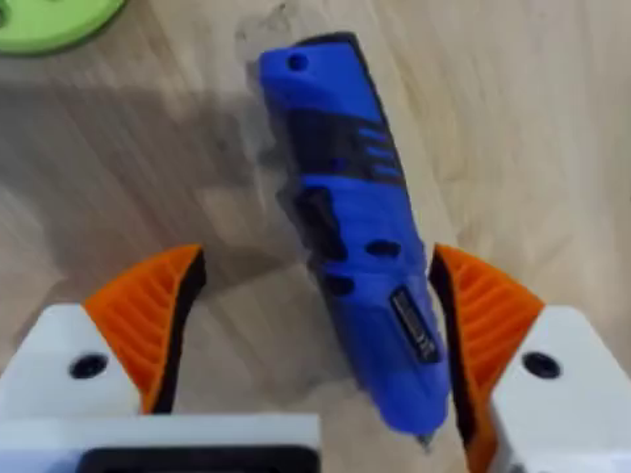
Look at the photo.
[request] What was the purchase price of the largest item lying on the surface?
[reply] The purchase price cannot be determined from the photo.
[request] How far is the point at (355,229) from where the picture was taken?
[reply] The camera depth at the point at (355,229) is 7.9in.
[request] Please tell me the depth of the spot at pixel (308,263) as seen from the camera.
[reply] The distance from the camera to the spot at pixel (308,263) comes out to 9.0in.
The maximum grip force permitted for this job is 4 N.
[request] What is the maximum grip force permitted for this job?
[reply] The maximum permitted grip force is 4 N.
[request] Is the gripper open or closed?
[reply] The gripper is open.
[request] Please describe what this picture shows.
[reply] A blue and black elongated object with a small tip lies on a light wood-toned surface near a gripper with orange and black fingers, and part of a green object is visible in the upper left corner.
[request] What distance separates the spot at pixel (296,442) from the point at (355,229)?
[reply] Taking depth into account, the spot at pixel (296,442) and the point at (355,229) are 3.7in apart.
